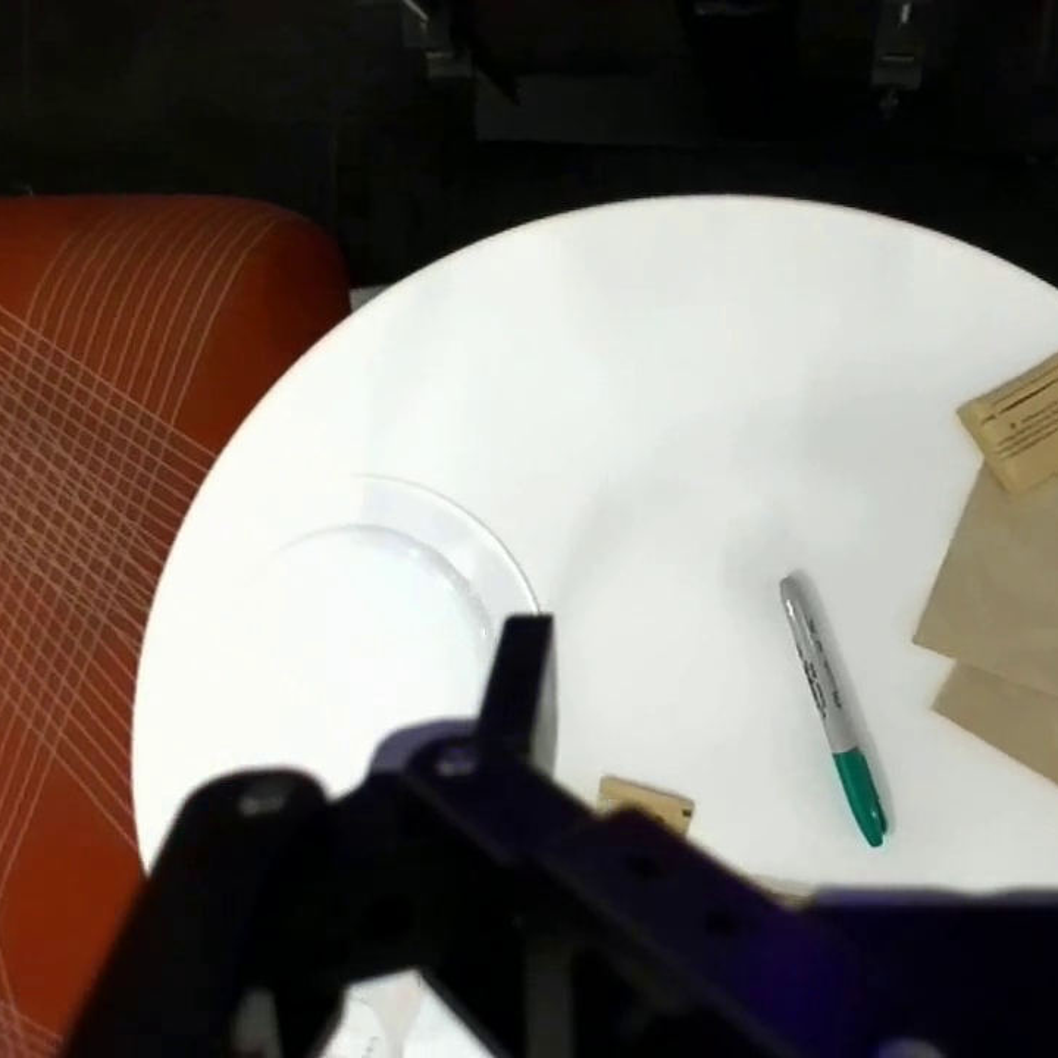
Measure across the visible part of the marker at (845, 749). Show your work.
Real size ≈ 13.9 cm
Endpoints: (788, 576), (878, 845)
Size in pixels = √((878 - 788)² + (845 - 576)²) = 284 px
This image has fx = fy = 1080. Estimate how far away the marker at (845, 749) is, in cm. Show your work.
Depth = focal length · real size / size in pixels = 1080 · 13.9 / 284 = 52.9 cm
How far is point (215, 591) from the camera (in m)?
0.556
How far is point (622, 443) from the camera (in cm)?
51.9
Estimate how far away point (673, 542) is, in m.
0.523
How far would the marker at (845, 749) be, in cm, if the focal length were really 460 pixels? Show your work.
Depth = focal length · real size / size in pixels = 460 · 13.9 / 284 = 22.5 cm
